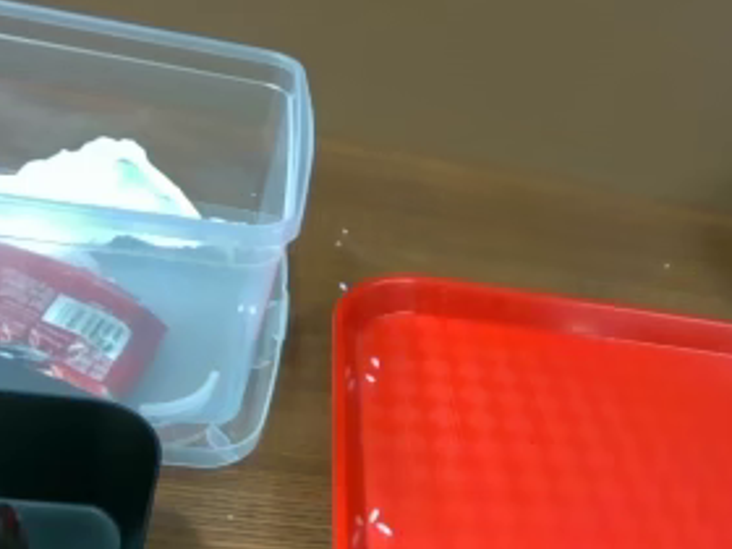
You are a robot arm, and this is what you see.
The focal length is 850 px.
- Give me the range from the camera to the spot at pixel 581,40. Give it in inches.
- 22.7in
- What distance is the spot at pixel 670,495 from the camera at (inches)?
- 14.3in
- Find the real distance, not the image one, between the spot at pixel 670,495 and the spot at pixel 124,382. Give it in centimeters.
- 23.4cm
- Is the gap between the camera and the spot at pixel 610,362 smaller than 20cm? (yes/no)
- no
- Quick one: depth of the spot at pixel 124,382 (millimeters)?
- 335mm
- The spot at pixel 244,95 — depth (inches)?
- 17.0in
